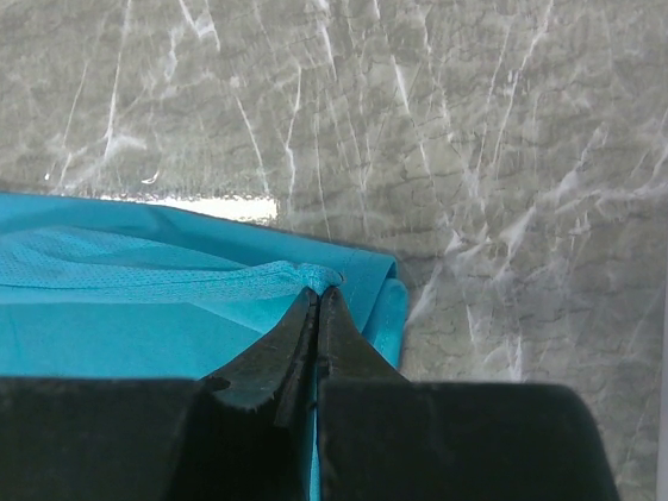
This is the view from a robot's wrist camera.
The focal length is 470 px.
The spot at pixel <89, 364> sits 0.24 metres from the camera.
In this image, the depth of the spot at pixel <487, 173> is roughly 0.20 metres.
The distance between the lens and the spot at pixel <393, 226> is 0.21 metres.
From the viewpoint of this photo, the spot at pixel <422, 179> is 0.21 metres away.
